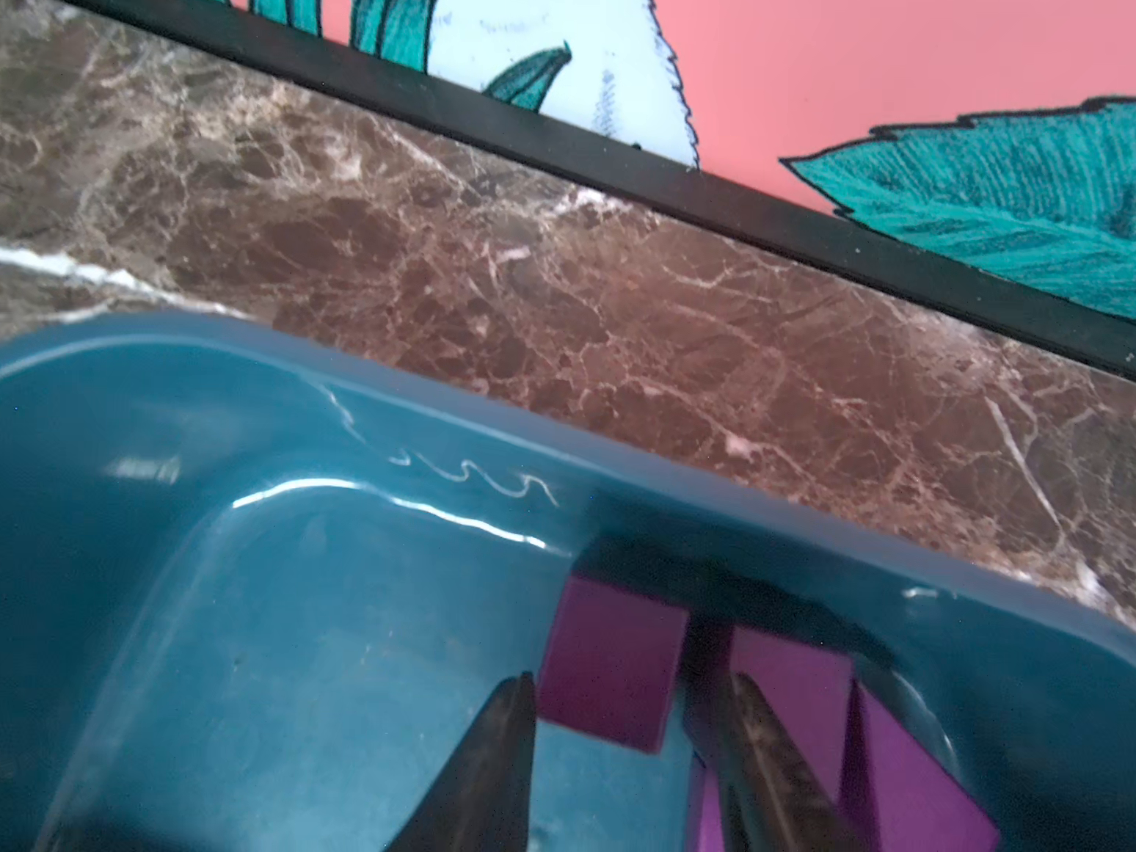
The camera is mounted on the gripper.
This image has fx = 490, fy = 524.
The image puts the purple bricks at a depth of 11cm.
From where the picture was taken, the storage bin is about 13cm away.
A gripper closing on one of the purple bricks needs an opening of about 3cm.
